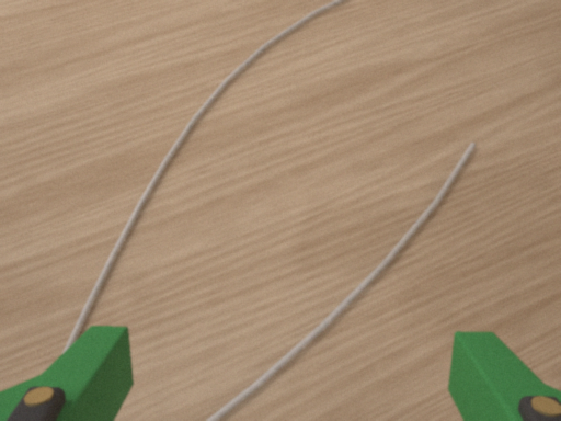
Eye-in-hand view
lateral correction for the spot at pixel (7, 220) = left
the spot at pixel (82, 239) lateral offset from the jaws (inches) = 4.1 left
fingertip-to-spot at pixel (245, 254) distance (inches) = 4.6
the spot at pixel (7, 220) camera range (inches) = 9.2
